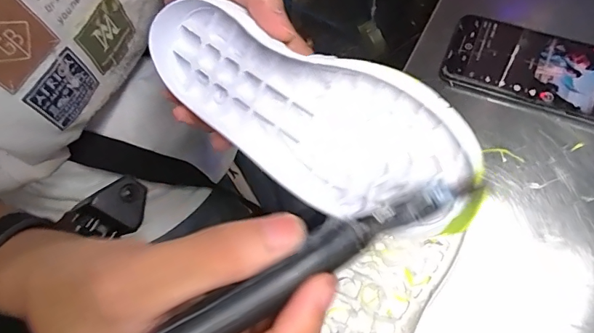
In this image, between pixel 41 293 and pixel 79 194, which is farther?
pixel 79 194

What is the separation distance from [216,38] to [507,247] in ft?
0.895

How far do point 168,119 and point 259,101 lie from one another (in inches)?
9.55

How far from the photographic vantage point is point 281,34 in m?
0.234

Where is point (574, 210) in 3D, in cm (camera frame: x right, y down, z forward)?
(22.4, 3.5, 34.6)

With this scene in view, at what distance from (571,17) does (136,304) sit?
0.458 m

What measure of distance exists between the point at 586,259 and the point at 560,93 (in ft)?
0.459

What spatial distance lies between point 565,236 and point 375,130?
22.4 centimetres

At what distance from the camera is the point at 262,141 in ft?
0.797

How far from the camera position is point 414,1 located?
641mm

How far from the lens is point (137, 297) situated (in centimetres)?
13.4

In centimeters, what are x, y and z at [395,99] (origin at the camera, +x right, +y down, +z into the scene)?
(4.8, -3.3, 20.9)

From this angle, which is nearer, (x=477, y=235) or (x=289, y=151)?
(x=289, y=151)

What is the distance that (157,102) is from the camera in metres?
0.448

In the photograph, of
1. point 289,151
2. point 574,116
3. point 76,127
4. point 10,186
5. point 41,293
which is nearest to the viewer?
point 41,293

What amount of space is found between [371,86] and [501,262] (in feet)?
0.698

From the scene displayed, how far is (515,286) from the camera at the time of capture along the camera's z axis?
334 mm

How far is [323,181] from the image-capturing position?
0.234 metres

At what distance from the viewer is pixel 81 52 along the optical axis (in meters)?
0.288

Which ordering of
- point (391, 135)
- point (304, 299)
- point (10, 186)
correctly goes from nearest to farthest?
point (304, 299) → point (391, 135) → point (10, 186)

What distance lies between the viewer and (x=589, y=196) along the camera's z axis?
0.347 meters

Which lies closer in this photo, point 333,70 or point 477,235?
point 333,70

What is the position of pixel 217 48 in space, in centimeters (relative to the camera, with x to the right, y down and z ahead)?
(-4.7, -7.0, 25.4)
